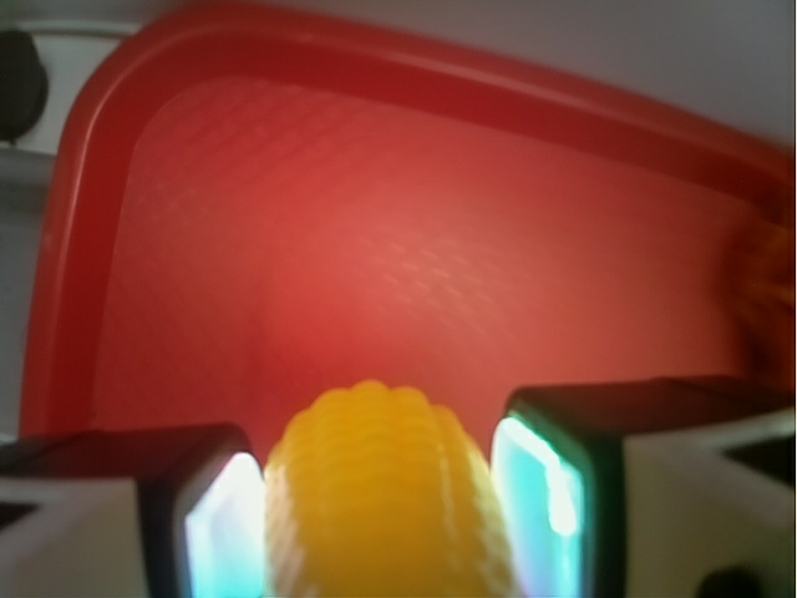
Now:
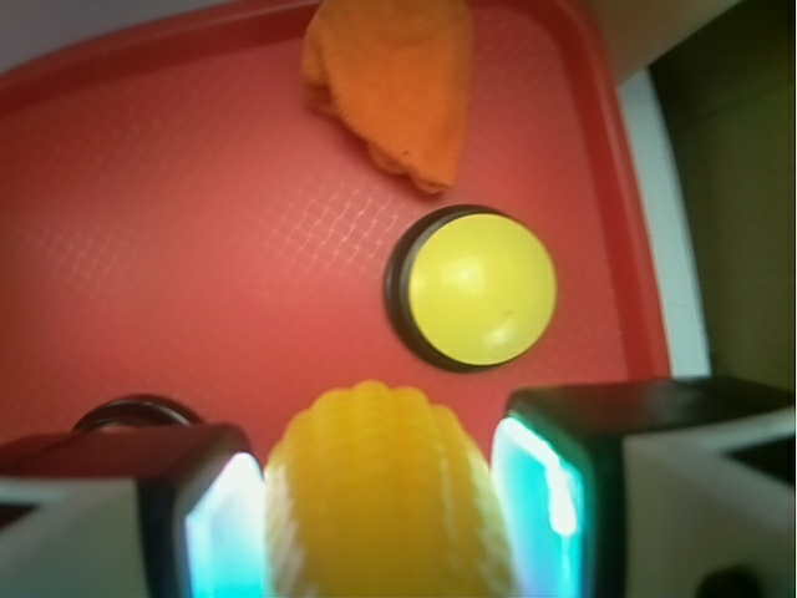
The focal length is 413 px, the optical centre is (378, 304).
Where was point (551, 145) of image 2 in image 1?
out of view
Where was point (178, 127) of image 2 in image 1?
[578, 252]
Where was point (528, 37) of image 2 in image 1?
out of view
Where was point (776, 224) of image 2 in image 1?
out of view
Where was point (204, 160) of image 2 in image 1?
[592, 310]
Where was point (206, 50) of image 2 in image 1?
[653, 171]
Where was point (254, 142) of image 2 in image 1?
[656, 316]
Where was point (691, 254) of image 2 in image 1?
out of view
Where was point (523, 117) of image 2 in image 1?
out of view
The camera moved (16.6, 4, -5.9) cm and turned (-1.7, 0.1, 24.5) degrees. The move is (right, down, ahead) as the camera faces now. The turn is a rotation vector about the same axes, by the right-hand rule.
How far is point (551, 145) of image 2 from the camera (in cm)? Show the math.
In image 1: out of view, so can't triangulate
Depth by eye ~ 22.5 cm
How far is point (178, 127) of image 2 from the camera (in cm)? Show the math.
In image 1: (578, 252)
Lens distortion: small
Without the rotation = (578, 252) rotated by (1.7, -0.1, -24.5) degrees = (536, 161)
Shift in x = 536 - 178 = 358 px
Pixels from centre = 536 - 378 = 158 px
Depth = (focal length * move right - pixels from centre * move ahead) / shift = (413 * 16.6 - 158 * (-5.9)) / 358 = (6855.8 - (-932.2)) / 358 = 7788 / 358 = 21.8 cm
